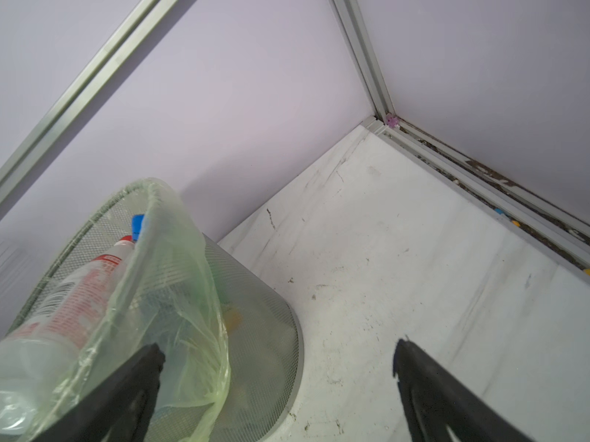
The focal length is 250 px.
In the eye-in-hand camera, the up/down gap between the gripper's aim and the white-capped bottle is 65 millimeters down.
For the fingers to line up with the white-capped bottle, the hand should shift 162 millimeters to the left.
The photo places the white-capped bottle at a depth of 152 millimeters.
